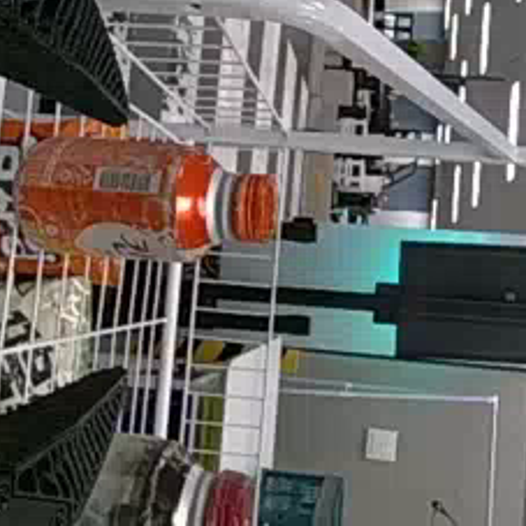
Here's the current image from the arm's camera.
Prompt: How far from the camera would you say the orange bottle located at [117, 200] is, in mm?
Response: 247

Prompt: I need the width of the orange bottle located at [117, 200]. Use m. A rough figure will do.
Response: 0.06

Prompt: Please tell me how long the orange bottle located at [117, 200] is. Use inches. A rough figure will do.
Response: 5

